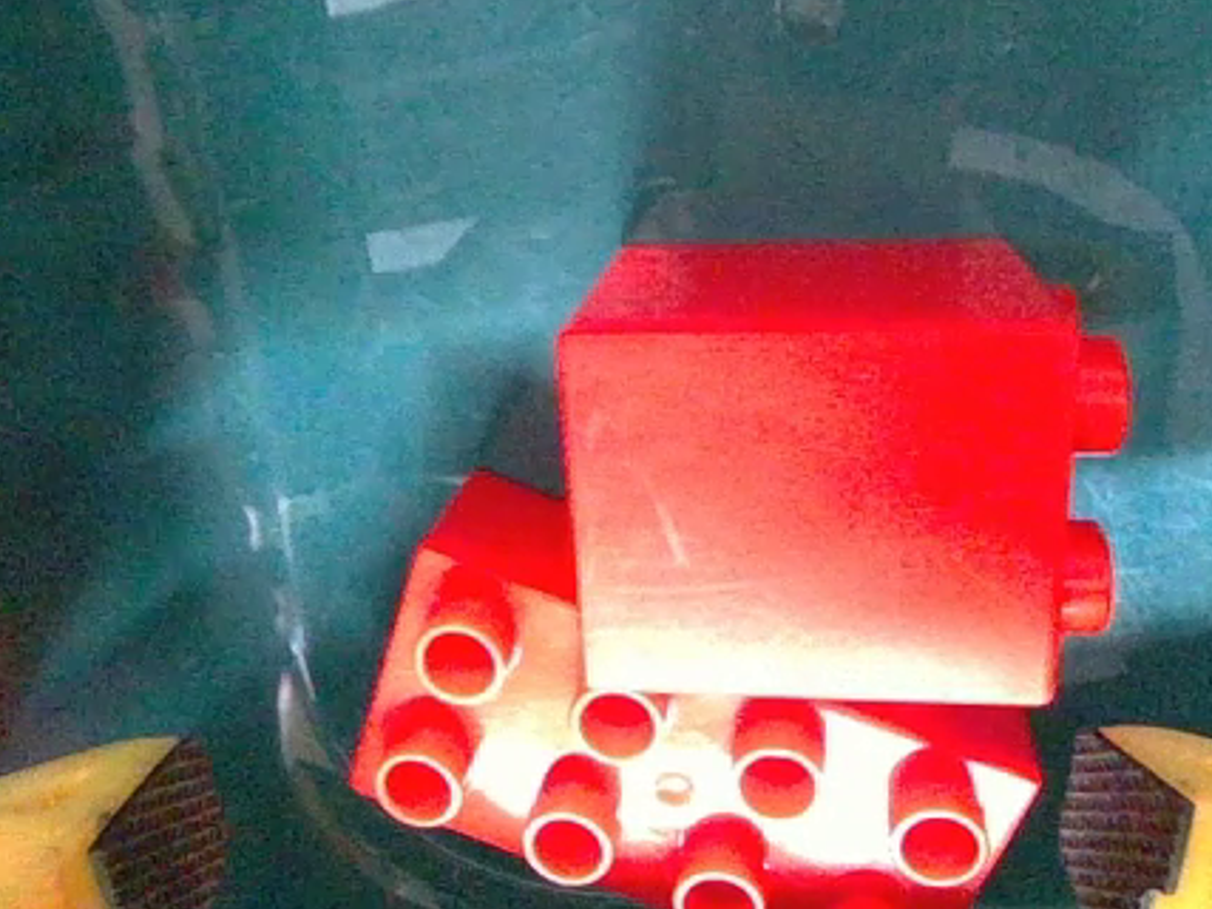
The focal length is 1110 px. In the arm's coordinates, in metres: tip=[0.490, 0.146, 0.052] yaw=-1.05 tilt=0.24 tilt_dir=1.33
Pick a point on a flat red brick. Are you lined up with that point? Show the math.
Flat red brick: pixel (693, 822)
Spot straight below the gripper: (656, 736)
Gap right in the image ≈ 0.003 m
Gap up in the image ≈ -0.010 m
Image right, in the arm's axes = (cos(yaw), sin(yaw)) = (cos(-1.05), sin(-1.05)) = (0.498, -0.867)
Image up, in the arm's axes = (-sin(yaw), cos(yaw)) = (0.867, 0.498)
Move = gap right × image right + gap up × image up = 0.003 × (0.498, -0.867) + (-0.010) × (0.867, 0.498) = (-0.007, -0.008) m
Goal = tip + move = (0.490, 0.146) + (-0.007, -0.008) = (0.483, 0.138) m
Distance to move = √((-0.007)² + (-0.008)²) = 0.011 m
Lined up (within 0.02 m)? 0.011 < 0.02, so yes
